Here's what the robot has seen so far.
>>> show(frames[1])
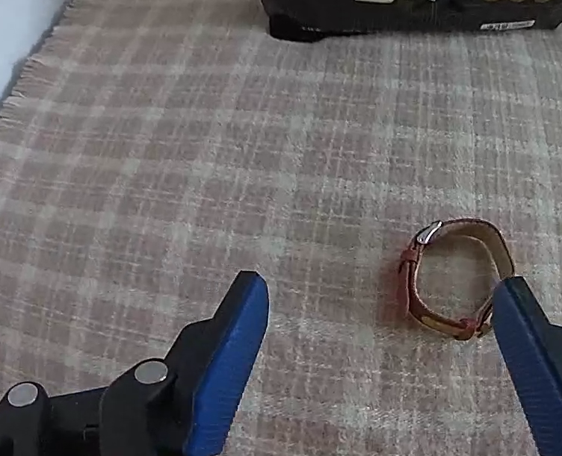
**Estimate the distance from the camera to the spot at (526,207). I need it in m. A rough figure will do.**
0.23 m

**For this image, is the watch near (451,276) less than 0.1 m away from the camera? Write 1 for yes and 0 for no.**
0

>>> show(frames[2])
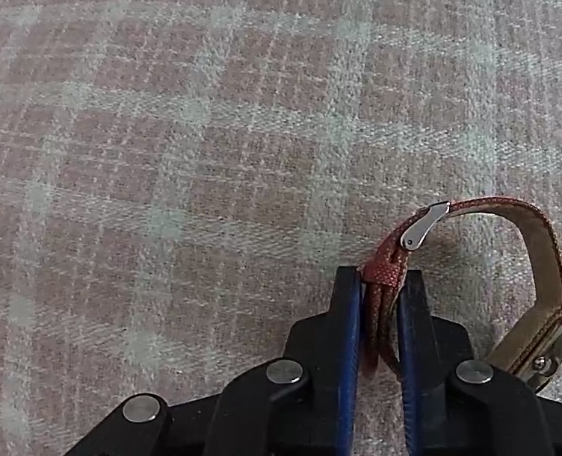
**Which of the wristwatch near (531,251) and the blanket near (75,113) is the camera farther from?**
The blanket

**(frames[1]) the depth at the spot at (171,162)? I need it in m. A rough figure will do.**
0.26 m

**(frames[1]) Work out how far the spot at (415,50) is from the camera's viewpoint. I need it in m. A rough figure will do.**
0.29 m

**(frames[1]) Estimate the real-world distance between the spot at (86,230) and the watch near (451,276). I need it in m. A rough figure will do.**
0.20 m

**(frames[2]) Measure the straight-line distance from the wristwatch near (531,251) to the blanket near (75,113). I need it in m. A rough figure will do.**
0.16 m

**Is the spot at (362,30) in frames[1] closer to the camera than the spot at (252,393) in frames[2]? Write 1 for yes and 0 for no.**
0

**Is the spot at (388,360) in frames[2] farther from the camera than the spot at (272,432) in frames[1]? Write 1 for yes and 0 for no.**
0

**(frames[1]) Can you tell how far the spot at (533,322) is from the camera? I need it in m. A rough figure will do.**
0.09 m

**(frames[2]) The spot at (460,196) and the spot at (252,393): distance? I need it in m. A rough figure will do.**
0.10 m

